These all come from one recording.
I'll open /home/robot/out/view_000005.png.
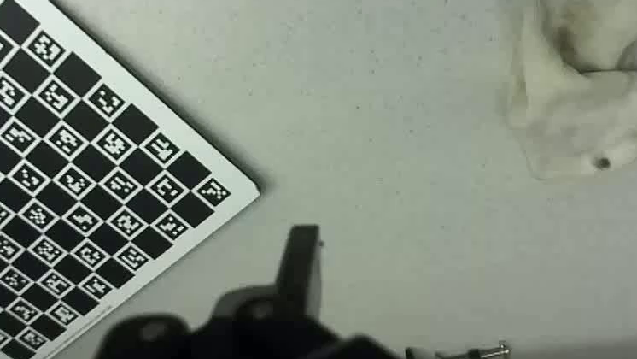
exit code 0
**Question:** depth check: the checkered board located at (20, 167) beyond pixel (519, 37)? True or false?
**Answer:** True.

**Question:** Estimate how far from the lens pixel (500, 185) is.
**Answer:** 0.582 m.

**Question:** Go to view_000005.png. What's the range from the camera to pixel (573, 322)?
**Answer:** 0.674 m.

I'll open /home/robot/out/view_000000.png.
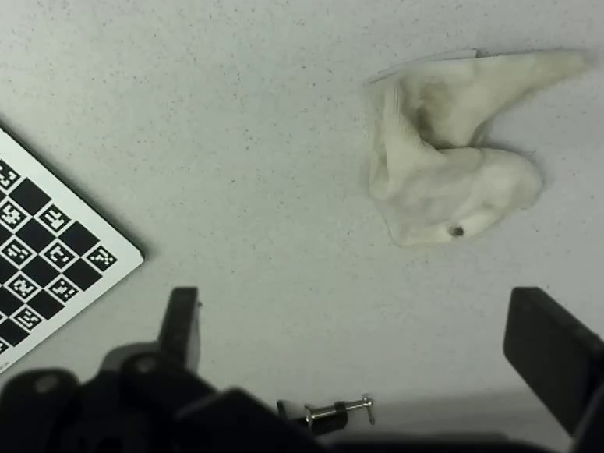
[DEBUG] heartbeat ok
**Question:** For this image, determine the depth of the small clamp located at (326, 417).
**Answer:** 0.719 m.

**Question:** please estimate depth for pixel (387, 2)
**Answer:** 0.471 m.

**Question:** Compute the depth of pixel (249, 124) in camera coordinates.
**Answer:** 0.518 m.

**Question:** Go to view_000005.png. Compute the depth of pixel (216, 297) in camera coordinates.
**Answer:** 0.697 m.

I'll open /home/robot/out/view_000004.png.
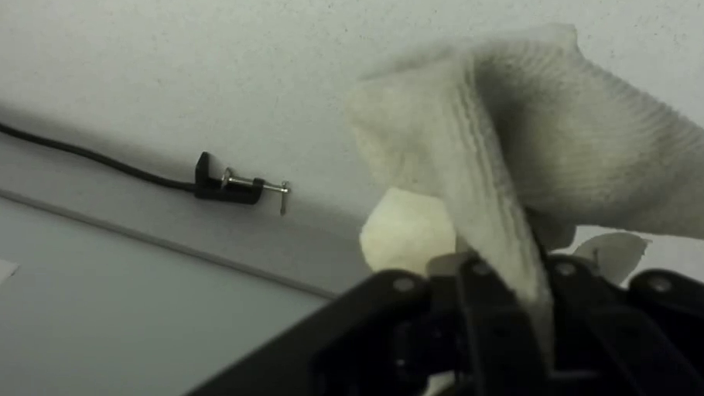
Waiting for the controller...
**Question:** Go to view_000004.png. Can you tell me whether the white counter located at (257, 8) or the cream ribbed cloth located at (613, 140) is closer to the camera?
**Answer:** The cream ribbed cloth.

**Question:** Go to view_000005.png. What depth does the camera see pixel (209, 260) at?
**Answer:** 0.666 m.

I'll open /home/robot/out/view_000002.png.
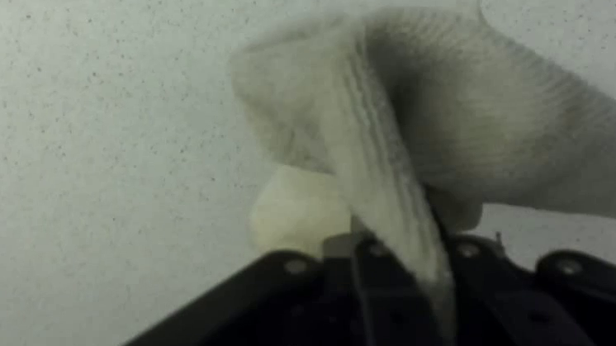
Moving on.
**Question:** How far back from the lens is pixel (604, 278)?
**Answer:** 0.119 m.

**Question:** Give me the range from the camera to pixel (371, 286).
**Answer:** 0.112 m.

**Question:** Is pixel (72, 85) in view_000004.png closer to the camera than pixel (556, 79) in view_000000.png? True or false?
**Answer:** False.

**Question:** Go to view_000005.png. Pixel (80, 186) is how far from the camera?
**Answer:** 0.611 m.

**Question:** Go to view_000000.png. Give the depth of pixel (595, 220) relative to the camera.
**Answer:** 0.599 m.

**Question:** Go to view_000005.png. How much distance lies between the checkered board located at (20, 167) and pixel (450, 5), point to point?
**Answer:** 0.420 m.

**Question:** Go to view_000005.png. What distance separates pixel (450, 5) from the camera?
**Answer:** 0.489 m.

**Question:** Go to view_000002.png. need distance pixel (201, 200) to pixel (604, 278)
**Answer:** 0.342 m.

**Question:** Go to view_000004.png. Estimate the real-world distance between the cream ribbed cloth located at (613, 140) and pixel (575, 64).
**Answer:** 0.020 m.

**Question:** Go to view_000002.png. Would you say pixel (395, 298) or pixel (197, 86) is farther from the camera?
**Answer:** Pixel (197, 86).

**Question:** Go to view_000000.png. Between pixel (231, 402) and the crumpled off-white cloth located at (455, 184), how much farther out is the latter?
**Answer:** 0.459 m.

